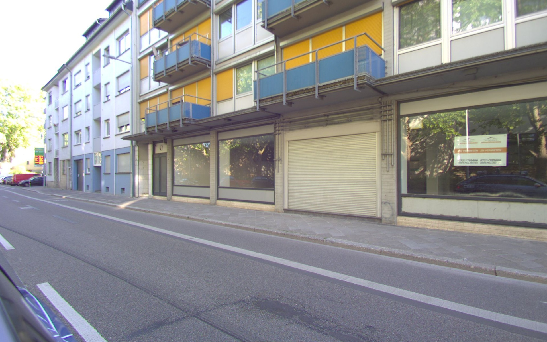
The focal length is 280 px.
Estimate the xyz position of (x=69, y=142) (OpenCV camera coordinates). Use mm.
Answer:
(-20795, -2834, 29513)

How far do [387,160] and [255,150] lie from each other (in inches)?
534

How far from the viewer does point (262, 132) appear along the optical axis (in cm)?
1125

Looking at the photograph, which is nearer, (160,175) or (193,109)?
(193,109)

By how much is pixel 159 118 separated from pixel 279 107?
7.03 meters

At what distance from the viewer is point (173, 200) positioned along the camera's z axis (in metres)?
15.6

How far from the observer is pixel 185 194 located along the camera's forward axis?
48.8 feet

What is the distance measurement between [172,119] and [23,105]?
302 feet

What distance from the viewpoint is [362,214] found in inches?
334

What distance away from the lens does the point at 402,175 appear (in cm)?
780

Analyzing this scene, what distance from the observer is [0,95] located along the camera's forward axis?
7623 centimetres

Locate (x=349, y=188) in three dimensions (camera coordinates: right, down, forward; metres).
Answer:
(2.49, 0.56, 8.79)

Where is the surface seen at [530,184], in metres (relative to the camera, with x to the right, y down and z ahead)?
(15.00, 0.81, 16.32)

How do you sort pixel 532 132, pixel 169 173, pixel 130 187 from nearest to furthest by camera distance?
1. pixel 532 132
2. pixel 169 173
3. pixel 130 187

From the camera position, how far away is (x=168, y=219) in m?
10.5

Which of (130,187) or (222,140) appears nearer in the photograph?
(222,140)

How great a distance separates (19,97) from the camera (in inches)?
2932

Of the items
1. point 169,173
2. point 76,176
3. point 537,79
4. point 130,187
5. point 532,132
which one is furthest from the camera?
point 76,176

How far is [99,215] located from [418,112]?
39.6 feet

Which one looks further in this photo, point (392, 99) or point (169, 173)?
point (169, 173)

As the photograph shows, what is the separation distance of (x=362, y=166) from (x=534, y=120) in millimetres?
5282

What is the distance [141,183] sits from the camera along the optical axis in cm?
1859

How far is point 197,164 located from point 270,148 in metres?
5.82
